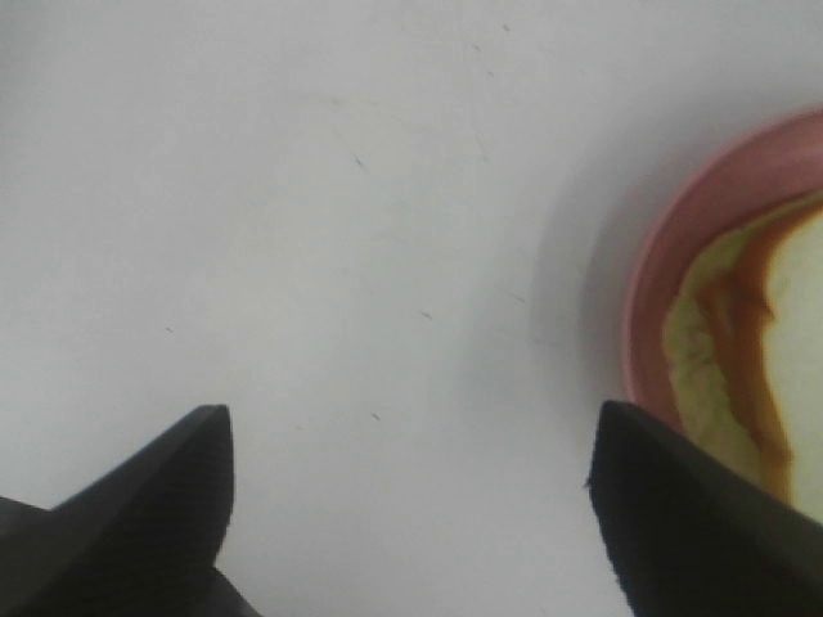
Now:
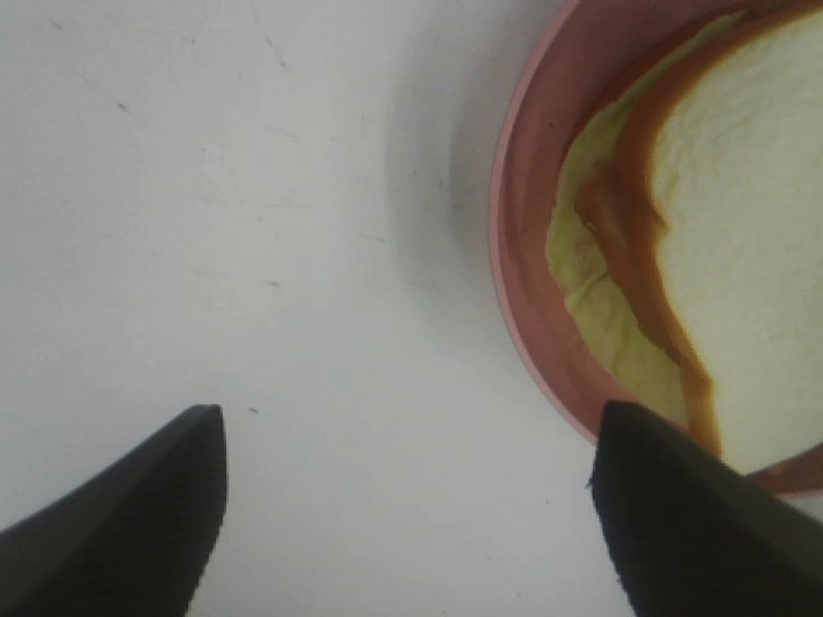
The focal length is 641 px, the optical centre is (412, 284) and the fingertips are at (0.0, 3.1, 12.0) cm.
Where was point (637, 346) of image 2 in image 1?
[725, 427]
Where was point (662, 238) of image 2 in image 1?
[769, 326]
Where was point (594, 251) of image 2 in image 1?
[704, 336]
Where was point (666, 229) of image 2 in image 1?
[773, 319]
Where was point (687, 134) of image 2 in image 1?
[800, 252]
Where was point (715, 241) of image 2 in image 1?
[811, 338]
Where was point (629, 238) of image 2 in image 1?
[736, 328]
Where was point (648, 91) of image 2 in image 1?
[769, 223]
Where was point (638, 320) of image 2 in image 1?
[731, 402]
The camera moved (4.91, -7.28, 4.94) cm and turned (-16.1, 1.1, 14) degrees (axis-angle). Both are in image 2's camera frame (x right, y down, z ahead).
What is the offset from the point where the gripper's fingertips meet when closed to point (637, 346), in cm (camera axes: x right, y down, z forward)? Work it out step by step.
Same point in image 1: (725, 427)
Lens distortion: small
Corrected for the turn = (725, 427) rotated by (16.1, -1.1, -14) degrees = (711, 169)
Disparity in y = 169 - 346 = -177 px
Pixels from centre = 169 - 284 = -115 px
Depth = (focal length × move down - pixels from centre × move ahead) / disparity = (641 × (-7.28) - (-115) × 4.94) / (-177) = (-4666.48 - (-568.1)) / (-177) = -4098.38 / (-177) = 23.2 cm
Right of the camera = (x - centre x) × depth / focal length = (637 - 412) × 23.2 / 641 = 8.1 cm
Down from the camera = (y - centre y) × depth / focal length = (346 - 284) × 23.2 / 641 = 2.2 cm
From the fingertips = (right, down, depth) - fingertips = (8.1, 2.2, 23.2) - (0.0, 3.1, 12.0) = (8.1, -0.9, 11.2) cm
Between the fingers? no
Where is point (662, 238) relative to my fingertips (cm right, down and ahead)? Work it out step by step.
Same point in image 1: (769, 326)
Lens distortion: small
Corrected for the turn = (769, 326) rotated by (16.1, -1.1, -14) degrees = (744, 56)
Disparity in y = 56 - 238 = -182 px
Pixels from centre = 56 - 284 = -228 px
Depth = (focal length × move down - pixels from centre × move ahead) / disparity = (641 × (-7.28) - (-228) × 4.94) / (-182) = (-4666.48 - (-1126.32)) / (-182) = -3540.16 / (-182) = 19.5 cm
Right of the camera = (x - centre x) × depth / focal length = (662 - 412) × 19.5 / 641 = 7.6 cm
Down from the camera = (y - centre y) × depth / focal length = (238 - 284) × 19.5 / 641 = -1.4 cm
From the fingertips = (right, down, depth) - fingertips = (7.6, -1.4, 19.5) - (0.0, 3.1, 12.0) = (7.6, -4.5, 7.5) cm
Between the fingers? no
